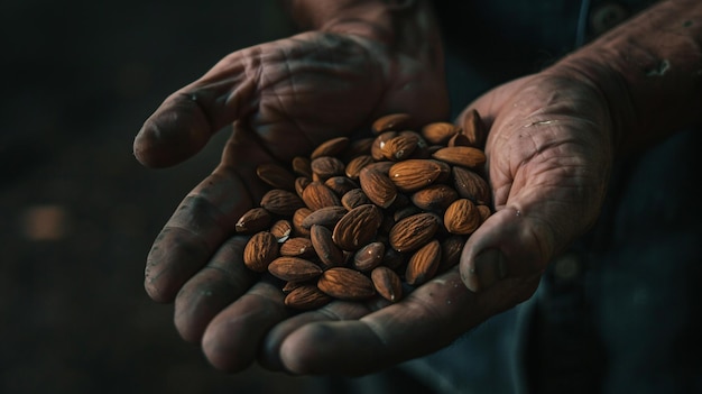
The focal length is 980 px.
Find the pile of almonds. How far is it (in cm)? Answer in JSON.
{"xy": [370, 212], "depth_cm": 41.1}
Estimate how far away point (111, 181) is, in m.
0.48
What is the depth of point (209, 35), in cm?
52.5
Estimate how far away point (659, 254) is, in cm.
49.6
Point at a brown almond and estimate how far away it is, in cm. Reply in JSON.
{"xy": [345, 284], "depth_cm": 38.5}
